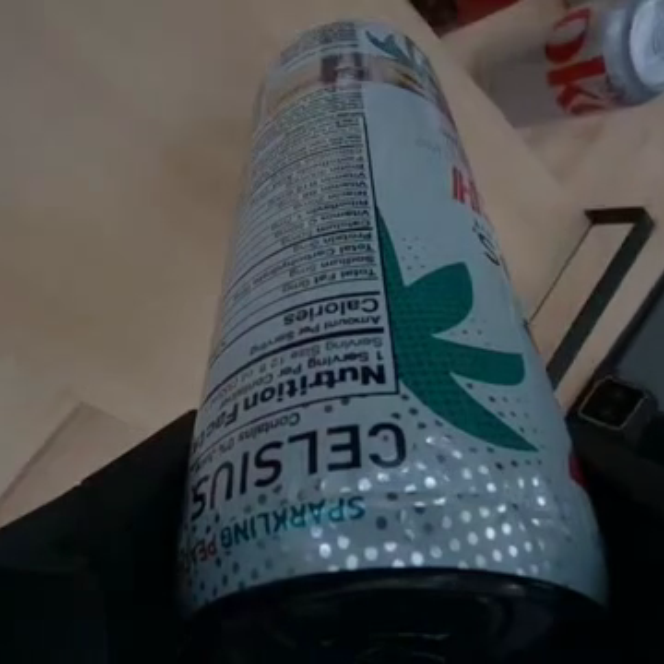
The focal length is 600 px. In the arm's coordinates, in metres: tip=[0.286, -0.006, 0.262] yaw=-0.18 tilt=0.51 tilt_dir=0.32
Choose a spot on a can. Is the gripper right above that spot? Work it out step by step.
Can: pixel (366, 351)
Spot straight below the gripper: (190, 354)
Offset right in the picture ≈ -0.016 m (measured in the arm's xy plane; from this camera angle, the point appears right of the landing spot)
Offset up in the picture ≈ 0.020 m
Picture right, in the arm's axes = (cos(yaw), sin(yaw)) = (cos(-0.18), sin(-0.18)) = (0.984, -0.179)
Picture up, in the arm's axes = (-sin(yaw), cos(yaw)) = (0.179, 0.984)
Move = offset right × picture right + offset up × picture up = -0.016 × (0.984, -0.179) + 0.020 × (0.179, 0.984) = (-0.012, 0.023) m
New position = tip + move = (0.286, -0.006) + (-0.012, 0.023) = (0.274, 0.017) m
Distance to move = √((-0.012)² + 0.023²) = 0.026 m
Lined up (within 0.02 m)? 0.026 ≥ 0.02, so no
